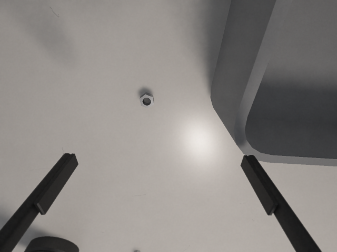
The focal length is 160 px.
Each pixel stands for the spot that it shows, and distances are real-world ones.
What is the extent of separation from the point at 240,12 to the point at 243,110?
0.07 meters

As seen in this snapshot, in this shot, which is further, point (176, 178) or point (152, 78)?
point (176, 178)

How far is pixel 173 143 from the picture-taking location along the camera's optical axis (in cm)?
19.3

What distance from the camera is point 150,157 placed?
203 mm

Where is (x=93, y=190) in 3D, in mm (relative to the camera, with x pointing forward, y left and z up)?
(232, 107, -92)

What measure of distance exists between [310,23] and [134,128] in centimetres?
18.2

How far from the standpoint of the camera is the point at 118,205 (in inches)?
9.93

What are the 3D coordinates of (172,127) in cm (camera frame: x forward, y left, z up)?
(18.2, -0.5, -0.2)

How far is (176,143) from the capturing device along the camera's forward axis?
19.3 centimetres

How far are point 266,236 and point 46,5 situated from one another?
45.2 cm

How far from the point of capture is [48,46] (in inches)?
5.42

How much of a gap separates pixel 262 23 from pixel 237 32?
0.097ft

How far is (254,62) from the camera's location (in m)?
0.09

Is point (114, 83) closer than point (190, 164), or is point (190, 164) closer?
point (114, 83)

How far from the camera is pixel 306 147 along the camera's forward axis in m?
0.13

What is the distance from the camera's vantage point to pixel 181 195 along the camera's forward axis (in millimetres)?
243

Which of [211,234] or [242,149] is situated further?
[211,234]
